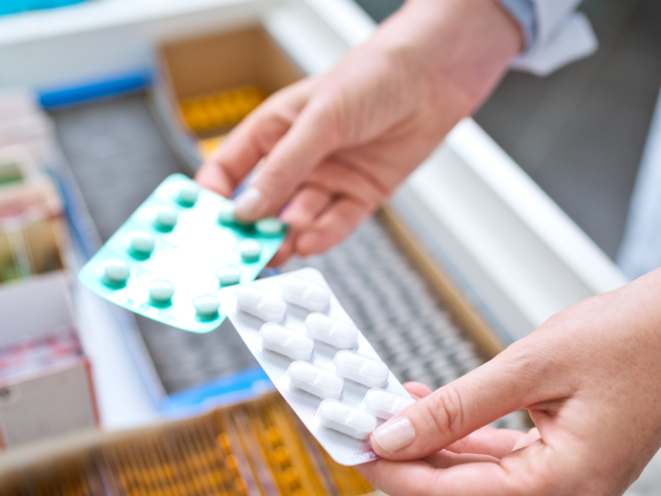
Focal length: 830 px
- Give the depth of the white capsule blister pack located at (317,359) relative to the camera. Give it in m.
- The white capsule blister pack located at (317,359) sits about 0.300 m away.
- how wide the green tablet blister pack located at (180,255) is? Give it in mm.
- Maybe 64 mm.
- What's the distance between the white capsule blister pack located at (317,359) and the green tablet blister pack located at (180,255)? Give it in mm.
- Close to 84 mm.
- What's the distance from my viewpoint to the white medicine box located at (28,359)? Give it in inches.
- Estimated at 16.8 in.
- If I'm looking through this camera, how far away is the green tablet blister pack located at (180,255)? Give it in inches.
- About 13.6 in from the camera.
